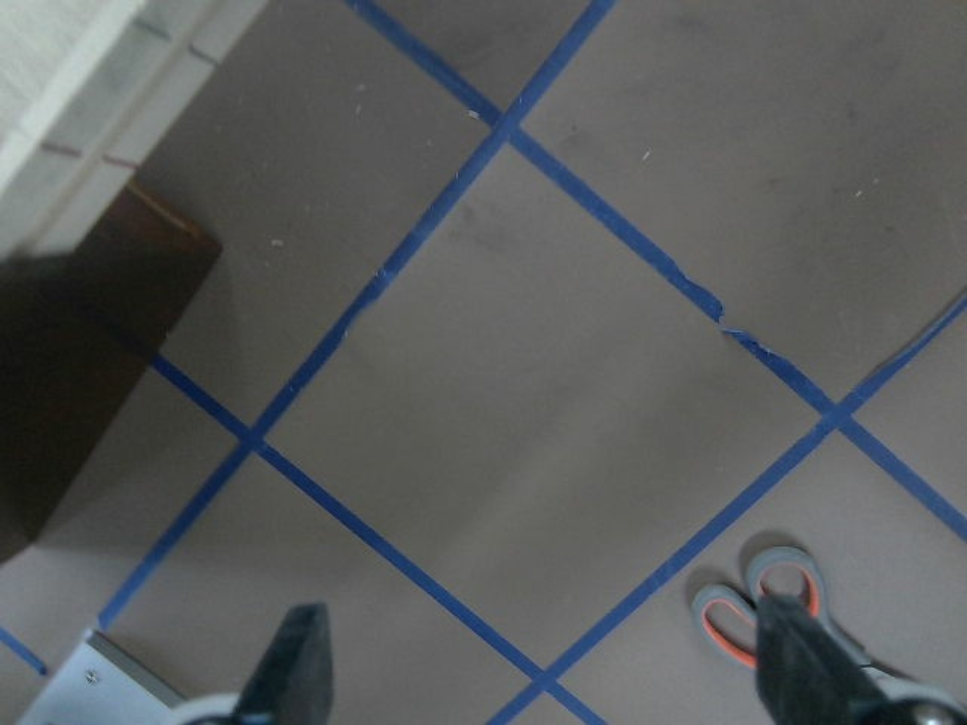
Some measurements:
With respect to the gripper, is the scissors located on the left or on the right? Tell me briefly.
With respect to the fingers, the scissors is located on the right.
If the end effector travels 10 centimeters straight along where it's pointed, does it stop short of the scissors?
Yes.
